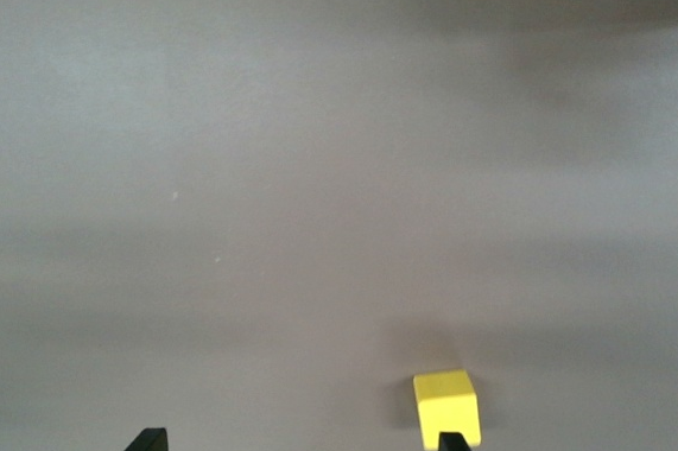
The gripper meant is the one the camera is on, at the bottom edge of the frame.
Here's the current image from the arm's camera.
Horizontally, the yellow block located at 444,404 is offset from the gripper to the right.
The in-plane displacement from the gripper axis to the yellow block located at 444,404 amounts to 0.104 m right and 0.075 m down.
